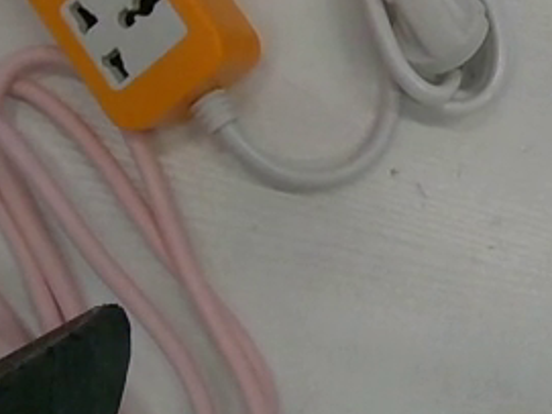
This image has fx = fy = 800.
Compute the depth of the point at (x=104, y=290) in camera coordinates. No need to be exact.
=> About 29 centimeters from the camera.
What distance separates the point at (x=41, y=156) from the camera? No need to be exact.
=> The point at (x=41, y=156) sits about 29 centimeters away.
how far away is the point at (x=104, y=290) from the point at (x=41, y=156)
No need to be exact.
=> Looks like 5 centimeters.
What's the camera depth reading for the point at (x=449, y=170)? No need to be exact.
=> Roughly 30 centimeters from the viewpoint.
what depth is the point at (x=263, y=274) at
No need to be exact.
=> Its depth is about 29 centimeters.
the depth at the point at (x=178, y=278)? No need to be exact.
=> The point at (x=178, y=278) sits about 29 centimeters away.
